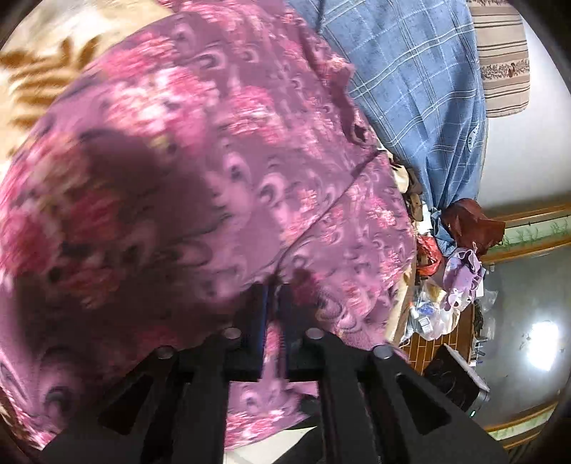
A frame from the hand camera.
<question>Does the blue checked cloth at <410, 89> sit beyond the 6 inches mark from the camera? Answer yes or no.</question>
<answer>Yes</answer>
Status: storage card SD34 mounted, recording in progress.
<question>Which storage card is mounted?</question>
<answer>Storage card SD34</answer>
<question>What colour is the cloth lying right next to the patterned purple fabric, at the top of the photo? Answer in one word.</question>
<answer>Blue</answer>
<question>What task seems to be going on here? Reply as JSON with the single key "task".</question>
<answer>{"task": "handling a piece of floral fabric with a gripper"}</answer>
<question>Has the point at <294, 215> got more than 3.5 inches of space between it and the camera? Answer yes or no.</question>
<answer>Yes</answer>
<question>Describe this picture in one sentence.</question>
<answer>A dark gripper reaches over a spread-out floral fabric, with more cloth, a plastic bag and other clutter around it.</answer>
